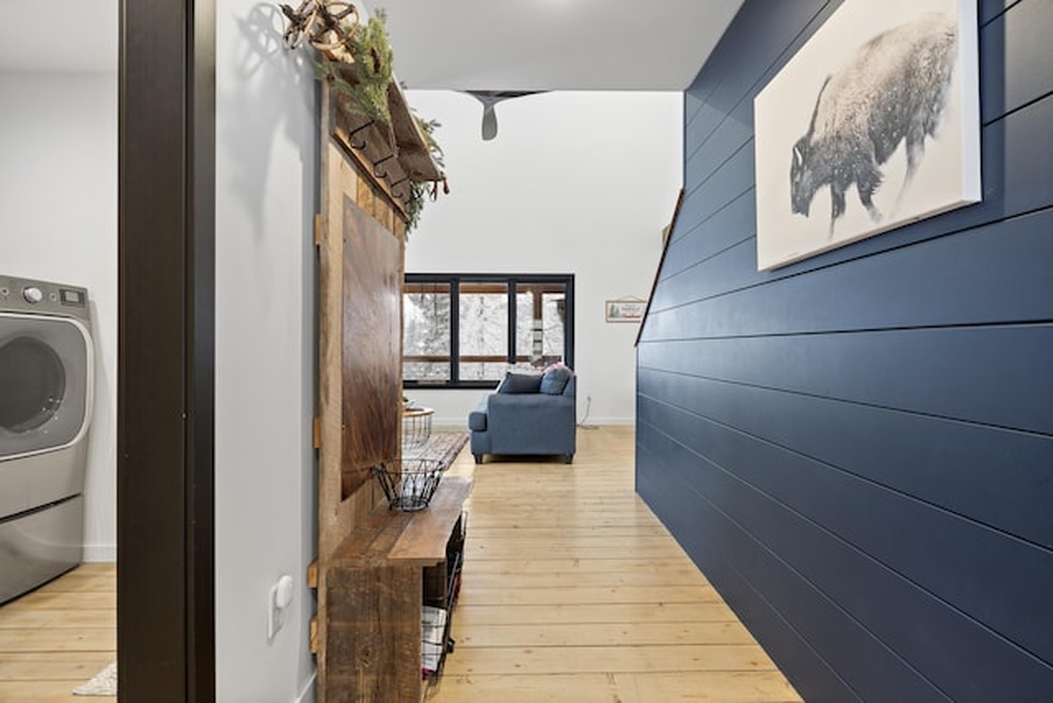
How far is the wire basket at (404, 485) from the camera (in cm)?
193.9
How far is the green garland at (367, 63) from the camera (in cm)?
135.3
